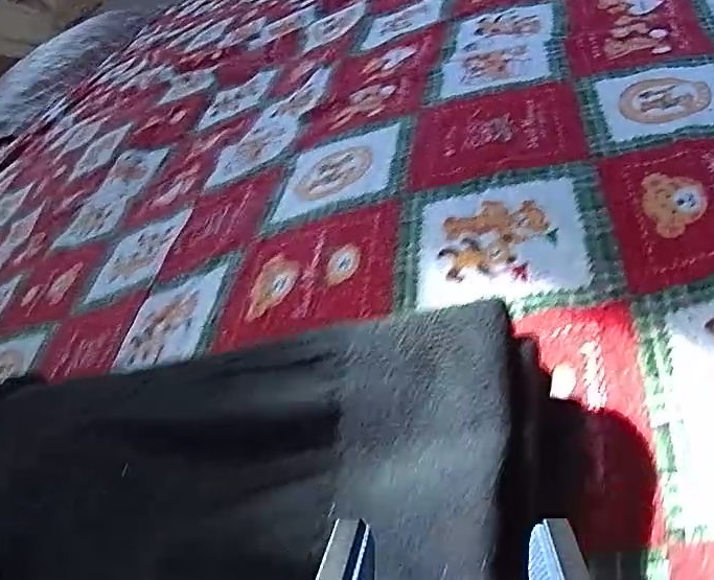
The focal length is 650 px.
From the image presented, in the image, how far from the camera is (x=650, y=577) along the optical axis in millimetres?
142

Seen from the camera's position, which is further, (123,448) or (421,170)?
(421,170)

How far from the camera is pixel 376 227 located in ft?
1.046

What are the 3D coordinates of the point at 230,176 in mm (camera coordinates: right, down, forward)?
(-96, -87, 475)

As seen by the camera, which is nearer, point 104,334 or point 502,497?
point 502,497

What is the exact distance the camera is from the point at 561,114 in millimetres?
331

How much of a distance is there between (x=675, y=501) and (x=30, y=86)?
4.964ft

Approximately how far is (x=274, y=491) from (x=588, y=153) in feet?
0.712

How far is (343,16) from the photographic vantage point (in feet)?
2.159

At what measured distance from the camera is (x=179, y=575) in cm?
18.1

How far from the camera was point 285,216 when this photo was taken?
0.372 metres

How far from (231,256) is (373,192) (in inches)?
3.63

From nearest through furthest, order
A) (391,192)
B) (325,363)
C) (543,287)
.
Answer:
1. (325,363)
2. (543,287)
3. (391,192)

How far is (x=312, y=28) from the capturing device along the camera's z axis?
0.683m

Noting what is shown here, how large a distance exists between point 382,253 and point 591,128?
12.8 centimetres

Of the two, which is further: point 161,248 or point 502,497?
point 161,248

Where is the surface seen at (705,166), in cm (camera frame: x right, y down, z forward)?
(15.1, -5.9, 25.0)

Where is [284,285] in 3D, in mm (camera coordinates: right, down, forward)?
(-36, -2, 317)

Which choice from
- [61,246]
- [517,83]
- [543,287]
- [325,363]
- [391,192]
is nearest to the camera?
[325,363]

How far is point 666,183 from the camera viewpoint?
255mm

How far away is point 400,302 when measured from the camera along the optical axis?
270mm

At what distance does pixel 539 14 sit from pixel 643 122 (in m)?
0.203

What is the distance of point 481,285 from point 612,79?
180mm
